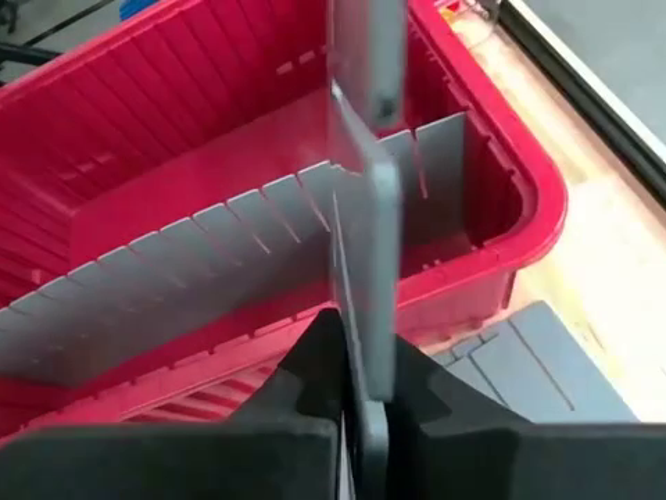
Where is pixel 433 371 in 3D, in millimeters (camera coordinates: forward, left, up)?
(74, -16, -20)

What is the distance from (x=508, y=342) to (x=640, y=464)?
436 mm

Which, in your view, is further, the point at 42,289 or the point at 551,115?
the point at 551,115

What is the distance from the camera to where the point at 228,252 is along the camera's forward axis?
408mm

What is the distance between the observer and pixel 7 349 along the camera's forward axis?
41.4 centimetres

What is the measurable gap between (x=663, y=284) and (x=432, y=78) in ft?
0.949

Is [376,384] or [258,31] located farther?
[258,31]

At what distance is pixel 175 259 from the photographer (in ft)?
1.290

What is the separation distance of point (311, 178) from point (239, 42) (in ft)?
0.999

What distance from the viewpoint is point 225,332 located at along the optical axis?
49.0 cm

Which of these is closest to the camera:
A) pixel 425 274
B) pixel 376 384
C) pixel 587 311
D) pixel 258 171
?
pixel 376 384

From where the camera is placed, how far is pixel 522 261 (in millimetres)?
269

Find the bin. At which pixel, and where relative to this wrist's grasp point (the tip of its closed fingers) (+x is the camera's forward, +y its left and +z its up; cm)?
(35,154), offset (45.9, 39.9, 14.5)

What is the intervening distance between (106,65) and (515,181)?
480 mm

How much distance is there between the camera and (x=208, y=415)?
1.323 feet

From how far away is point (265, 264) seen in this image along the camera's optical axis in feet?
1.440

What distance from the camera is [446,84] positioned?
360mm

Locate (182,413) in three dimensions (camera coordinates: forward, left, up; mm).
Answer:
(365, 126, -136)
